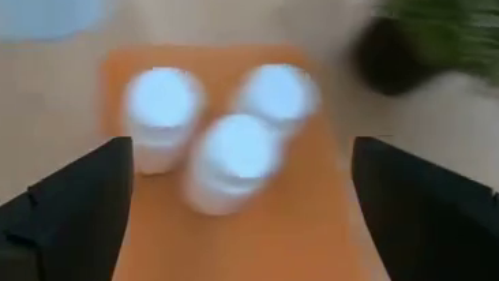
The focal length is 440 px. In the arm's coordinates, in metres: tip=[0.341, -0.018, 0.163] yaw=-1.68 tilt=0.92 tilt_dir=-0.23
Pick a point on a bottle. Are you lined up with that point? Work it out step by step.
Bottle: at (164, 92)
Spot straight below the gripper: (168, 265)
Gap right in the image: about -0.013 m
Gap up in the image: about 0.072 m
Image right, in the arm's axes = (cos(yaw), sin(yaw)) = (cos(-1.68), sin(-1.68)) = (-0.109, -0.994)
Image up, in the arm's axes = (-sin(yaw), cos(yaw)) = (0.994, -0.109)
Move = gap right * image right + gap up * image up = -0.013 * (-0.109, -0.994) + 0.072 * (0.994, -0.109) = (0.073, 0.005) m
Goal = tip + move = (0.341, -0.018) + (0.073, 0.005) = (0.414, -0.013) m
Length of the move = sqrt(0.073^2 + 0.005^2) = 0.073 m
Lined up (within 0.02 m)? 0.073 >= 0.02, so no
